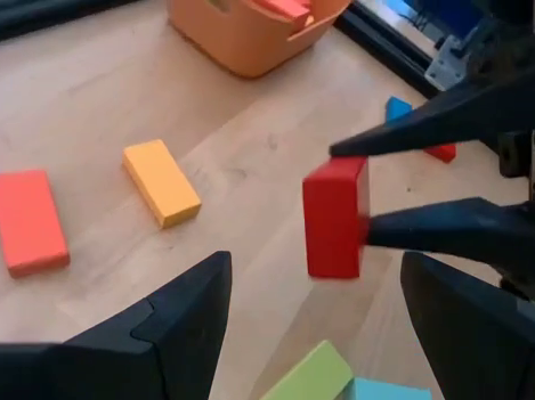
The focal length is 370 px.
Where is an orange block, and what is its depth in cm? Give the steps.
Location: (160, 181)
Edges: (138, 144), (184, 220)
Span in pixels = sqrt((184 - 138)^2 + (220 - 144)^2) = 89 px
Actual span ≈ 6.4 cm
Depth = focal length * actual span / span in pixels = 370 * 6.4 / 89 = 26.6 cm
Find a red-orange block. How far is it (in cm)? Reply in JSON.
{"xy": [26, 220], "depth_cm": 20.5}
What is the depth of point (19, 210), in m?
0.206
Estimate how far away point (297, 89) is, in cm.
39.6
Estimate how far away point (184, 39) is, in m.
0.364
